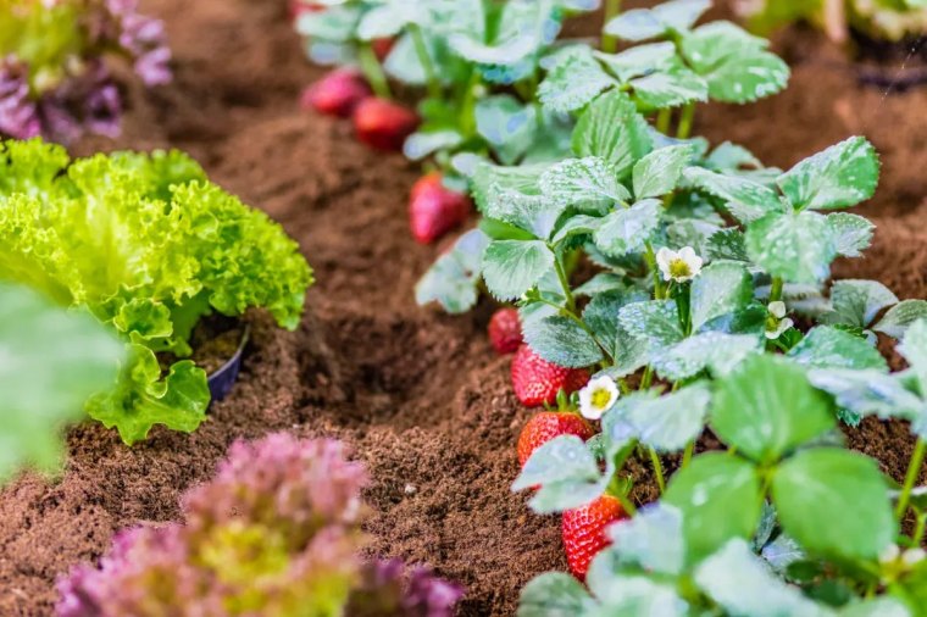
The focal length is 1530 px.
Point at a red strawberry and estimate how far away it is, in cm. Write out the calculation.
Position in the image: (543, 378)
Endpoints: (512, 373), (584, 384)
Size in the image = √((584 - 512)² + (384 - 373)²) = 73 px
Real size ≈ 3.5 cm
Distance = focal length × real size / size in the image = 1530 × 3.5 / 73 = 73.4 cm
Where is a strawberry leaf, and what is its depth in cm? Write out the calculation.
Position in the image: (834, 504)
Endpoints: (780, 466), (891, 543)
Size in the image = √((891 - 780)² + (543 - 466)²) = 135 px
Real size ≈ 4.7 cm
Distance = focal length × real size / size in the image = 1530 × 4.7 / 135 = 53.3 cm
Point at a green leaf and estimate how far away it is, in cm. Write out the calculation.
Position in the image: (769, 409)
Endpoints: (714, 407), (830, 410)
Size in the image = √((830 - 714)² + (410 - 407)²) = 116 px
Real size ≈ 4.2 cm
Distance = focal length × real size / size in the image = 1530 × 4.2 / 116 = 55.4 cm
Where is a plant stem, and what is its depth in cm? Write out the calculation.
Position in the image: (911, 478)
Endpoints: (898, 520), (922, 439)
Size in the image = √((922 - 898)² + (520 - 439)²) = 84 px
Real size ≈ 3.1 cm
Distance = focal length × real size / size in the image = 1530 × 3.1 / 84 = 56.5 cm
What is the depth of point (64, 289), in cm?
72.1
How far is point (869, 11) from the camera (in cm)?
101.0
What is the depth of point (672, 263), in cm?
67.3
